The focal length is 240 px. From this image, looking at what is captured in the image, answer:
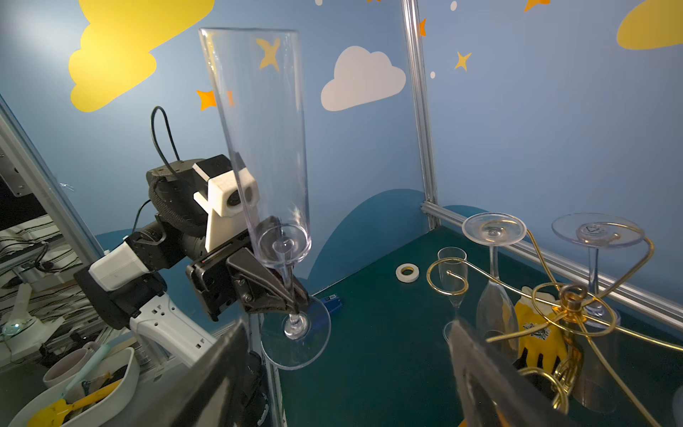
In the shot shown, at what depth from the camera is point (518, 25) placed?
1.709 feet

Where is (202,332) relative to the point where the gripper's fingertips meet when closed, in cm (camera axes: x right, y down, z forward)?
(-26.5, 19.3, 35.8)

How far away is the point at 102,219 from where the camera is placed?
592 mm

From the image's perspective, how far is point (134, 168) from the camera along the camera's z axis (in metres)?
0.59

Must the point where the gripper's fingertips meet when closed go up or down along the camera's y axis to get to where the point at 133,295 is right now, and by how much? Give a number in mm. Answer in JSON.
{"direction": "down", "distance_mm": 118}

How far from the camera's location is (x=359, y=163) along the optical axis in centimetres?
83.2

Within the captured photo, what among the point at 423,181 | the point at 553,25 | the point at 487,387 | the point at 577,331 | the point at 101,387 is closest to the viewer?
the point at 487,387

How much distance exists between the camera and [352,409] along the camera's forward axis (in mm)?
479

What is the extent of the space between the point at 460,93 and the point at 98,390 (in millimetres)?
1218

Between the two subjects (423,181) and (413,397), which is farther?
(423,181)

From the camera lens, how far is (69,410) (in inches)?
22.53

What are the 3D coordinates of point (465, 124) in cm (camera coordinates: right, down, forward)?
(37.1, -20.0, 73.1)

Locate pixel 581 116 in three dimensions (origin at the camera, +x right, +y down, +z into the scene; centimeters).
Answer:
(47.4, -14.5, 47.6)

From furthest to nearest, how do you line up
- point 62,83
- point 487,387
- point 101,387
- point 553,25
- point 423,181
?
1. point 423,181
2. point 101,387
3. point 62,83
4. point 553,25
5. point 487,387

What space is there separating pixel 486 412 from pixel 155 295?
56.0 cm

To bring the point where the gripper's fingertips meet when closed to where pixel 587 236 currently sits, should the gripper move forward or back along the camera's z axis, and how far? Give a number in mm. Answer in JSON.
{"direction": "forward", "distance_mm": 171}

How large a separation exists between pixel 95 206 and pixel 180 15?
475 mm

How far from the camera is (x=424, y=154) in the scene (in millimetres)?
911

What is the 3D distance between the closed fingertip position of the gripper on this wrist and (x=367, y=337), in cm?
59.4

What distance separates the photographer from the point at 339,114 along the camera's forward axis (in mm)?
766

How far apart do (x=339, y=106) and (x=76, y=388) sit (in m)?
0.98

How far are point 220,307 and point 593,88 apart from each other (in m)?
0.69

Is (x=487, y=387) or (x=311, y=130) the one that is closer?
(x=487, y=387)

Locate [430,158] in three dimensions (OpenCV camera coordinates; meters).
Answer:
(0.331, -0.127, 0.915)

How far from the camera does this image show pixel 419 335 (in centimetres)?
57.8

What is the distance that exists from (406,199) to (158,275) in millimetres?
786

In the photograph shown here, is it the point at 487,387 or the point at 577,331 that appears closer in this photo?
the point at 487,387
